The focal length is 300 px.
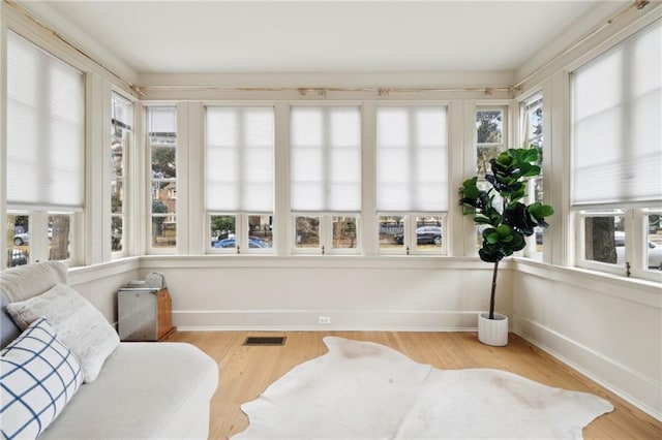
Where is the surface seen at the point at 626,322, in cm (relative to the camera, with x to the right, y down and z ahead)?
(219, 76, 226)

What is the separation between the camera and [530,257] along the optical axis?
3.39 metres

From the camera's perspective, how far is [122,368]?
5.08 ft

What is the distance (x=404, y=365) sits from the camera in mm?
2676

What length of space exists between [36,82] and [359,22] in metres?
2.61

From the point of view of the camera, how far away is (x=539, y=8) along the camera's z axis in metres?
2.45

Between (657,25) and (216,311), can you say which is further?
(216,311)

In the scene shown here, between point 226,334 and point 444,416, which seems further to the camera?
point 226,334

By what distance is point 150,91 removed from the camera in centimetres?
354

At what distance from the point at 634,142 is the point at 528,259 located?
146 centimetres

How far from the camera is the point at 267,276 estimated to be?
3.55 metres

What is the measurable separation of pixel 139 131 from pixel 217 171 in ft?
3.35

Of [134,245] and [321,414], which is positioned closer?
[321,414]

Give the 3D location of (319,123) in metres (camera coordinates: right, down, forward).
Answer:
(-0.14, -1.14, 3.59)

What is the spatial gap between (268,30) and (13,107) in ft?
6.55

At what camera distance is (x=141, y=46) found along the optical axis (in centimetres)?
299

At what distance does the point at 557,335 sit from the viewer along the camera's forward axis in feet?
9.45

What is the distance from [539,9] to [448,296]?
282 cm

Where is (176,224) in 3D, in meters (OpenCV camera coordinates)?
(-1.81, 0.05, 3.57)

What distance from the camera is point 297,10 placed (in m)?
2.44

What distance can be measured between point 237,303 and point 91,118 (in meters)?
2.34

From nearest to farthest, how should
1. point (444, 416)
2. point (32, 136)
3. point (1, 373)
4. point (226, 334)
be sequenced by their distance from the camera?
1. point (1, 373)
2. point (444, 416)
3. point (32, 136)
4. point (226, 334)

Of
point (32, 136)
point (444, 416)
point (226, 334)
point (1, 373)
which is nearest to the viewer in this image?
point (1, 373)
